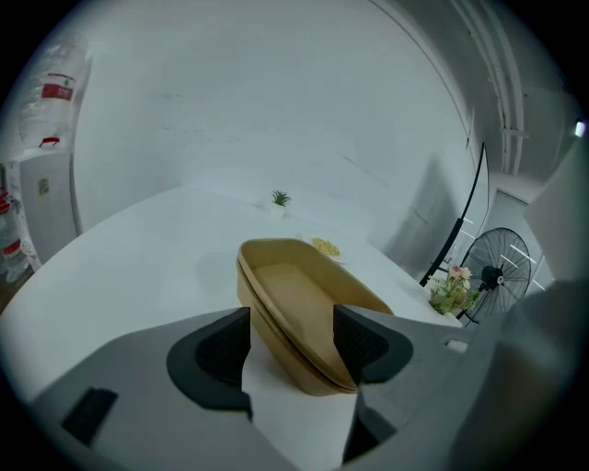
The surface at 232,232 — depth (cm)?
Answer: Roughly 27.8 cm
The container at pixel 294,295 — depth (cm)?
Answer: Roughly 16.3 cm
The surface at 393,319 — depth (cm)?
Answer: Roughly 7.0 cm
The surface at 379,296 — depth (cm)?
Answer: Roughly 26.4 cm
The surface at 360,235 — depth (cm)?
Answer: Roughly 74.6 cm
